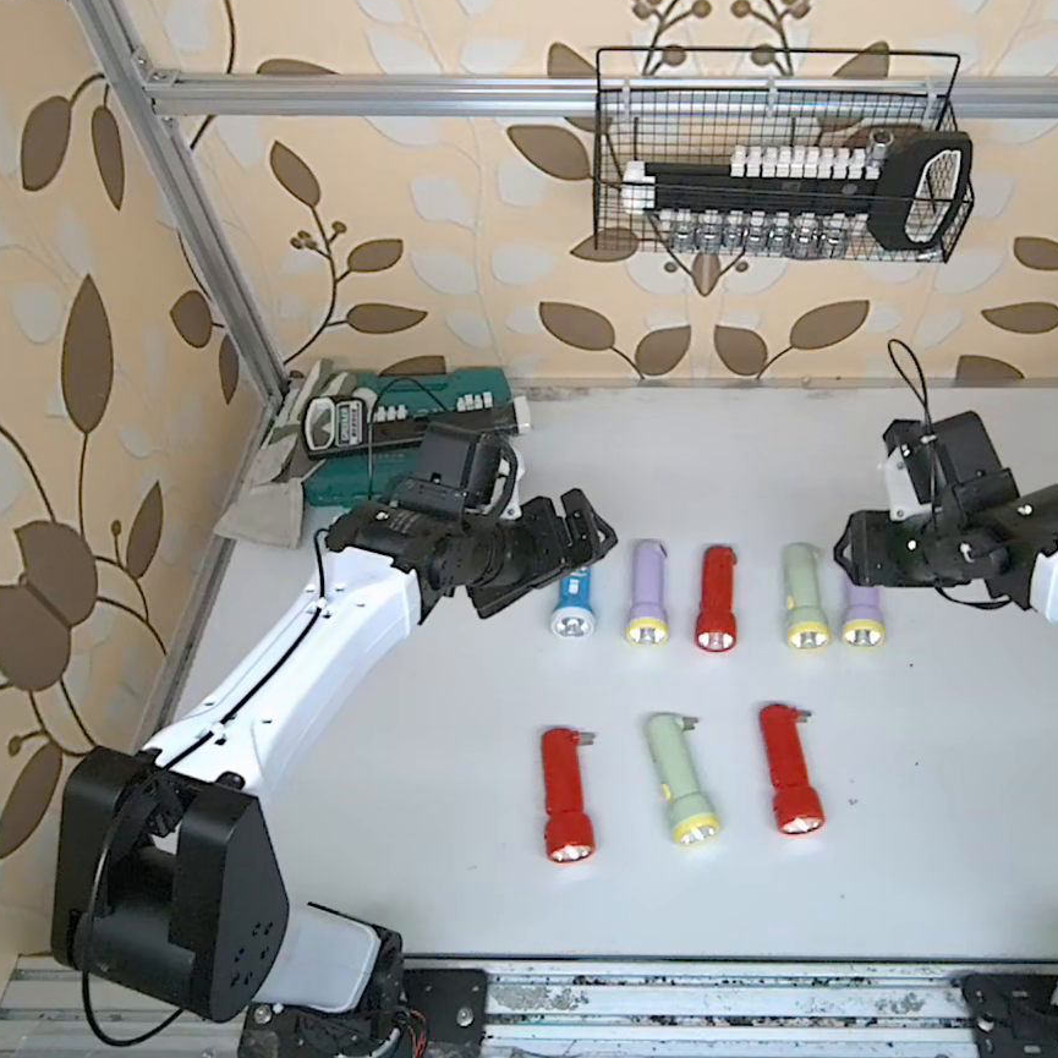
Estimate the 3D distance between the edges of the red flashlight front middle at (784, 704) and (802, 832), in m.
0.123
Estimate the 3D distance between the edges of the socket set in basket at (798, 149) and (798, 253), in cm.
10.4
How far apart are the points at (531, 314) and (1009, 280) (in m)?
0.606
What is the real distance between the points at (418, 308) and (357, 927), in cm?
75.5
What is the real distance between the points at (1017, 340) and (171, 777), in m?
1.105
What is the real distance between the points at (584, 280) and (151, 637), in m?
0.649
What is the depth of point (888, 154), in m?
0.815
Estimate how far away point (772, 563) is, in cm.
102.1
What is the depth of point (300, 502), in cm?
105.5
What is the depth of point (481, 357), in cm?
124.0
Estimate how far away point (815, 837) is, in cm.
84.8
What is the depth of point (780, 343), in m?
1.216
